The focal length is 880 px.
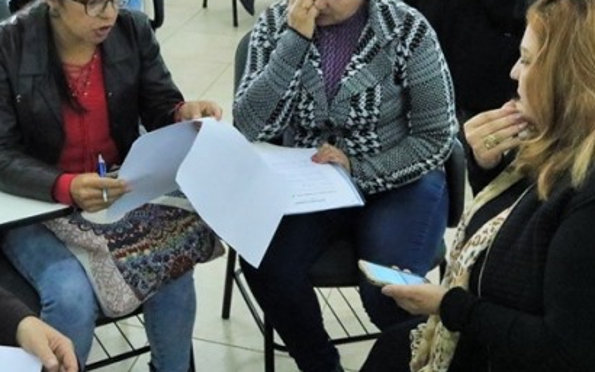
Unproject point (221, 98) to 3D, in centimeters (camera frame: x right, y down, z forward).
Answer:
(-35, -41, 406)

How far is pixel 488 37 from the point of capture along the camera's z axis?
10.5 feet

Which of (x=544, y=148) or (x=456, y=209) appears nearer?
(x=544, y=148)

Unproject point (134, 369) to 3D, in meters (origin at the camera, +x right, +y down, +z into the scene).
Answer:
(-0.44, 0.49, 2.36)

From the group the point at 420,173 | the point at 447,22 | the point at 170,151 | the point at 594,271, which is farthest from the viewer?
the point at 447,22

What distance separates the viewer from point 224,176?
1.79 m

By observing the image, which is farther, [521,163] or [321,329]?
[321,329]

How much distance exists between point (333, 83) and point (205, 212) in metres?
0.59

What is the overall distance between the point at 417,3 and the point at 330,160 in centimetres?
136

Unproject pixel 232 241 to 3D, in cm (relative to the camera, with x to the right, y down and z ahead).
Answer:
(-13, 11, 171)

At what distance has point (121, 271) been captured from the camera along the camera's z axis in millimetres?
1826

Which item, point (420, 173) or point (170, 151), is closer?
point (170, 151)

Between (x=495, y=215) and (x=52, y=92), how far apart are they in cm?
96

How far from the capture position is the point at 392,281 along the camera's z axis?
1678mm

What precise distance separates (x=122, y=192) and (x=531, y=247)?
80cm

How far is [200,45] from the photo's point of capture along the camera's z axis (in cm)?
474

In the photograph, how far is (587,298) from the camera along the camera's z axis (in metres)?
1.35

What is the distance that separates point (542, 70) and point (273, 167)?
2.40 ft

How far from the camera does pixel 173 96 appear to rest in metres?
2.08

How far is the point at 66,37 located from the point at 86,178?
37 cm

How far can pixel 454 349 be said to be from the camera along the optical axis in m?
1.59

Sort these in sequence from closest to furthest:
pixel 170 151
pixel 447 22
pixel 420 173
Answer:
pixel 170 151
pixel 420 173
pixel 447 22

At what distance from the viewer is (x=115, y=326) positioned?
8.27 ft
